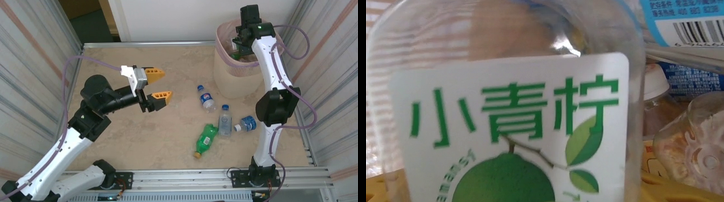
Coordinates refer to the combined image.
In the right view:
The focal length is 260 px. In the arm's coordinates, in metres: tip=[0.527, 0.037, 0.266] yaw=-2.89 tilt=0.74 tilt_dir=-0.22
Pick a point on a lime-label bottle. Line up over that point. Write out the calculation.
Lime-label bottle: pixel (507, 148)
Going straight down, the gripper lands at: (520, 180)
Offset right in the image ≈ 0.017 m, ignoring height (the point only appears left of the landing spot because of the viewpoint)
Offset up in the image ≈ 0.025 m
Image right, in the arm's axes = (cos(yaw), sin(yaw)) = (cos(-2.89), sin(-2.89)) = (-0.969, -0.249)
Image up, in the arm's axes = (-sin(yaw), cos(yaw)) = (0.249, -0.969)
Move = offset right · image right + offset up · image up = 0.017 · (-0.969, -0.249) + 0.025 · (0.249, -0.969) = (-0.010, -0.028) m
Goal = tip + move = (0.527, 0.037) + (-0.010, -0.028) = (0.517, 0.009) m
Length of the move = √((-0.010)² + (-0.028)²) = 0.030 m
Lined up before the move (within 0.02 m)? 0.030 ≥ 0.02, so no
